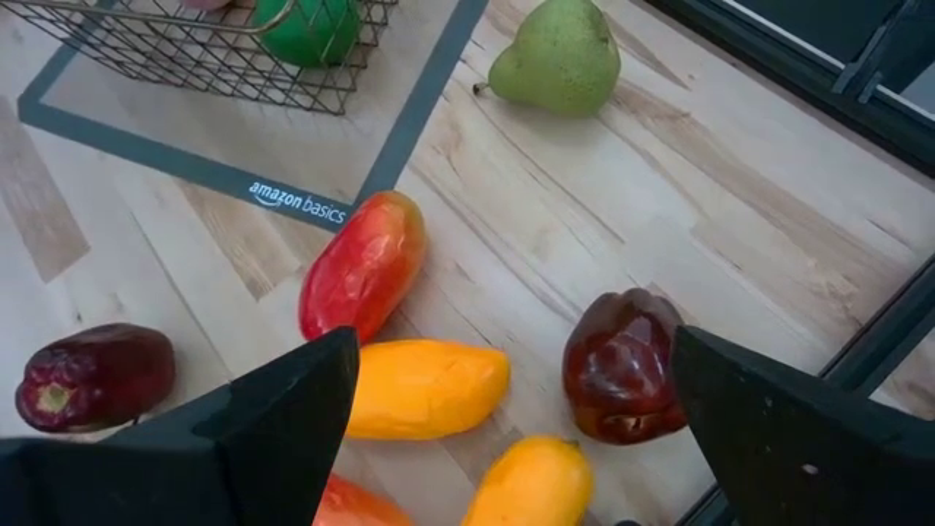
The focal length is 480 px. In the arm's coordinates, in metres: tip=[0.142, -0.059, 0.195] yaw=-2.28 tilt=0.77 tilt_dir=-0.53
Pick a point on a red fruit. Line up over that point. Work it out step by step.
Red fruit: at (98, 377)
Where the gripper would land: (548, 422)
Offset right in the image ≈ -0.259 m
Offset up in the image ≈ 0.022 m
Image right, in the arm's axes = (cos(yaw), sin(yaw)) = (cos(-2.28), sin(-2.28)) = (-0.651, -0.759)
Image up, in the arm's axes = (-sin(yaw), cos(yaw)) = (0.759, -0.651)
Move = offset right × image right + offset up × image up = -0.259 × (-0.651, -0.759) + 0.022 × (0.759, -0.651) = (0.185, 0.182) m
New position = tip + move = (0.142, -0.059) + (0.185, 0.182) = (0.327, 0.123) m
Distance to move = √(0.185² + 0.182²) = 0.260 m
Lined up before the move (within 0.02 m)? 0.260 ≥ 0.02, so no
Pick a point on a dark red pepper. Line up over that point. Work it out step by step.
Dark red pepper: at (618, 348)
Where the gripper would land: (548, 422)
Offset right in the image ≈ 0.040 m
Offset up in the image ≈ 0.030 m
Image right, in the arm's axes = (cos(yaw), sin(yaw)) = (cos(-2.28), sin(-2.28)) = (-0.651, -0.759)
Image up, in the arm's axes = (-sin(yaw), cos(yaw)) = (0.759, -0.651)
Move = offset right × image right + offset up × image up = 0.040 × (-0.651, -0.759) + 0.030 × (0.759, -0.651) = (-0.003, -0.050) m
New position = tip + move = (0.142, -0.059) + (-0.003, -0.050) = (0.139, -0.109) m
Distance to move = √((-0.003)² + (-0.050)²) = 0.050 m
Lined up before the move (within 0.02 m)? 0.050 ≥ 0.02, so no
